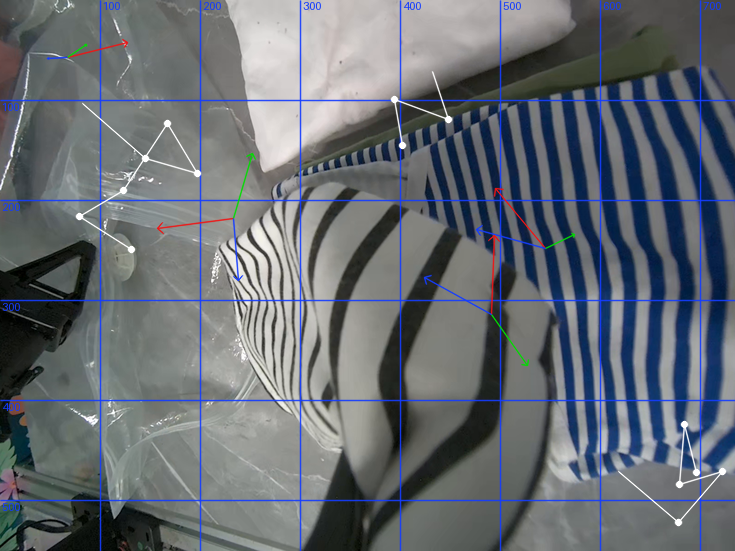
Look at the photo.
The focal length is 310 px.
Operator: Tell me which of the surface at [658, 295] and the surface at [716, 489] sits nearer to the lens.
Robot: surface at [658, 295]
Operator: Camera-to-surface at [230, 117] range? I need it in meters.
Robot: 0.293
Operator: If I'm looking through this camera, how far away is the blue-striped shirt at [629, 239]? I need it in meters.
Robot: 0.135
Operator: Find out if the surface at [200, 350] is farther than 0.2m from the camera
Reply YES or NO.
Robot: YES
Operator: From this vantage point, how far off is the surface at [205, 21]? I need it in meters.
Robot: 0.296
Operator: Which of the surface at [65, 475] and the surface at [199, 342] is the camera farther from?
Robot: surface at [65, 475]
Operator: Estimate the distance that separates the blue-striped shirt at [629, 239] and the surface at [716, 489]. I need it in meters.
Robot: 0.165
